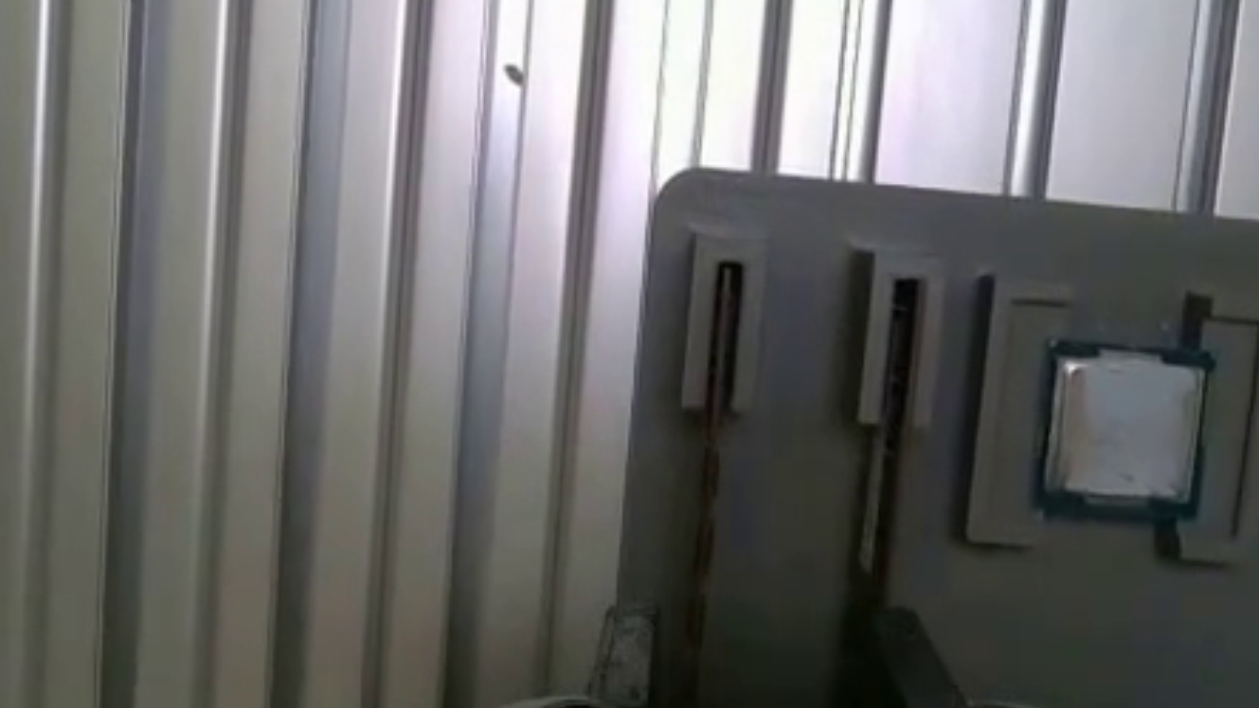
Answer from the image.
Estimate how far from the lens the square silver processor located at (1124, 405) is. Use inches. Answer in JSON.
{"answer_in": 9.4}
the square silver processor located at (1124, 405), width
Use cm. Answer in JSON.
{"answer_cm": 3.2}
